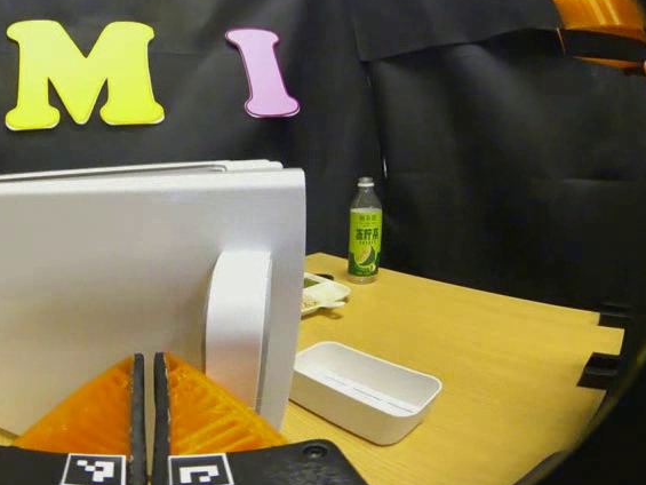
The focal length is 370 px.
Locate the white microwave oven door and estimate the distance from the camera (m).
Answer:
(81, 287), 0.131 m

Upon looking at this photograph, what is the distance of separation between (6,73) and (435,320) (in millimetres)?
878

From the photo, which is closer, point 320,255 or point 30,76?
point 30,76

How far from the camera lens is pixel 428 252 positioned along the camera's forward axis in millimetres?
1113

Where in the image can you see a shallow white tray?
(365,390)

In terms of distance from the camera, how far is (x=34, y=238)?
121mm

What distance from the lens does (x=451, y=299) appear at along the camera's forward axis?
59.6 cm

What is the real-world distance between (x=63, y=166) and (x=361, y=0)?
42.92 inches

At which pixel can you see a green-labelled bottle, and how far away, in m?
[365,230], 0.630 m

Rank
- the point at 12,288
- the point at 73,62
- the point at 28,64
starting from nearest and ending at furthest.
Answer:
the point at 12,288, the point at 28,64, the point at 73,62

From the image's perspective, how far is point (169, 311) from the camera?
14.1cm

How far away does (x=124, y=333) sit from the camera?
0.141 meters

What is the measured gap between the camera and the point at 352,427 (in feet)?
0.912

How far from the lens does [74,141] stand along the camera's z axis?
0.538 meters

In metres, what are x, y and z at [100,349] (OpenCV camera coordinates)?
(-0.097, 0.061, 0.141)

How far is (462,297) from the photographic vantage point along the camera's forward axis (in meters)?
0.597

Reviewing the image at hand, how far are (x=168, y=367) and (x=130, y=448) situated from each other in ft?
0.178

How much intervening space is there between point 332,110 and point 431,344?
78.4cm

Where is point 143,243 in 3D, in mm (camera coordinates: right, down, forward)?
(-70, 1, 131)

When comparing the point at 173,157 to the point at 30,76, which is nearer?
the point at 30,76
